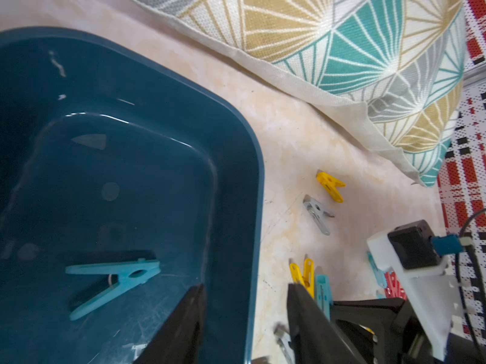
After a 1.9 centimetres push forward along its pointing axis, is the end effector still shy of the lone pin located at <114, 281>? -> Yes
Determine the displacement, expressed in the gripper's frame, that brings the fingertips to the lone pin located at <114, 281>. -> Shift 9.3 centimetres to the left, 3.8 centimetres down and 3.8 centimetres forward.
